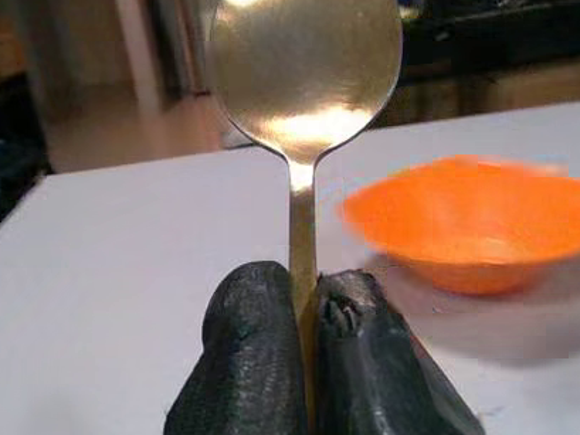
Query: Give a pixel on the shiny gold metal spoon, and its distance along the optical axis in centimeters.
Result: (304, 33), 12 cm
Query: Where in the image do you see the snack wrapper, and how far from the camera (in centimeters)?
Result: No snack wrapper in view
